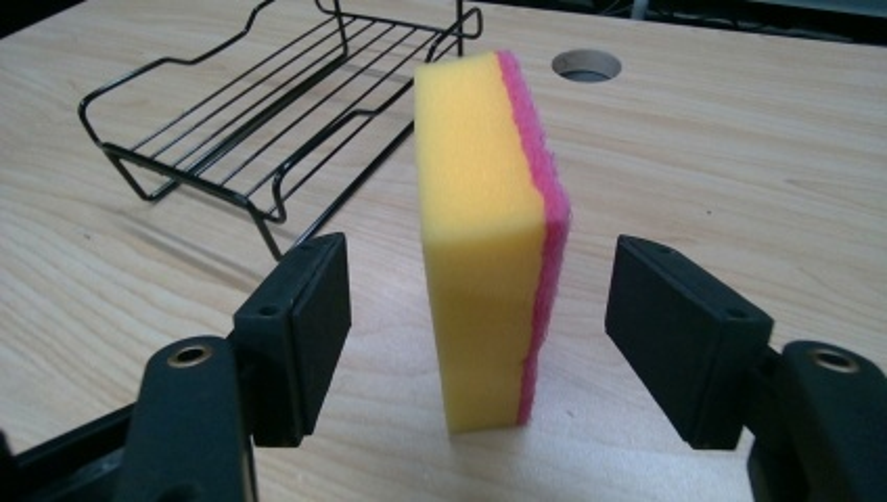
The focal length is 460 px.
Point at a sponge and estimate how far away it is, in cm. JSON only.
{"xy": [494, 203], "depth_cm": 9.1}
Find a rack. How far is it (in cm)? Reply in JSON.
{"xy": [268, 122], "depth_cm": 31.7}
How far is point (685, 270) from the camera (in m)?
0.08
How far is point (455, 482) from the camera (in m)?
0.16
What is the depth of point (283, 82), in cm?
34.1
